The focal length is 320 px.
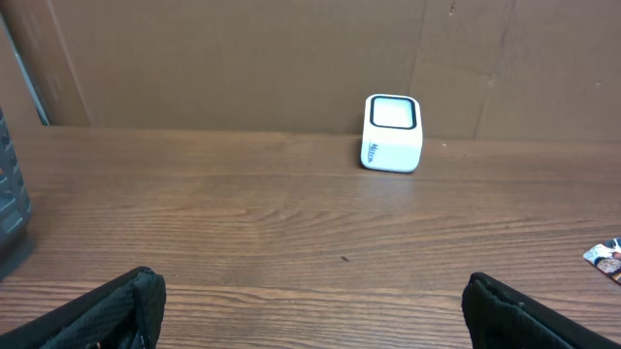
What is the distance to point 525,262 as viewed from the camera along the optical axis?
33.7cm

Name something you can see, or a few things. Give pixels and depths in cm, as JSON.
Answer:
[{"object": "brown cardboard wall", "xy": [244, 58], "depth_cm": 58.6}]

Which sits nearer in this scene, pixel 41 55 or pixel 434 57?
pixel 434 57

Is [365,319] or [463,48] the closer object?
[365,319]

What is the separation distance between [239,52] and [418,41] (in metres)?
0.32

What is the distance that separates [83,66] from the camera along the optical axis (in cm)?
63.0

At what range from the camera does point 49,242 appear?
13.57 inches

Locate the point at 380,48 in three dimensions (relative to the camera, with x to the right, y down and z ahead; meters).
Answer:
(0.122, -0.223, 0.555)

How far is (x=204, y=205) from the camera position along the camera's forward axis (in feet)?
1.35

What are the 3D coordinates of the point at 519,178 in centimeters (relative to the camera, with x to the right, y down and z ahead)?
(32.6, 0.5, 49.0)

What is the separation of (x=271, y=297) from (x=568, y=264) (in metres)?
0.32

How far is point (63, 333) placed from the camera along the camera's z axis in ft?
0.20

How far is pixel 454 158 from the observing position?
21.56 inches

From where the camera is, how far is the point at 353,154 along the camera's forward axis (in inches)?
21.64

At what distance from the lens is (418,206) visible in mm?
420

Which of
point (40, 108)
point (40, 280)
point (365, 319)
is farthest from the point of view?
point (40, 108)

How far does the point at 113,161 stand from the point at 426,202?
1.603ft

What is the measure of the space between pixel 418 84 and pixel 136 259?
0.53 m
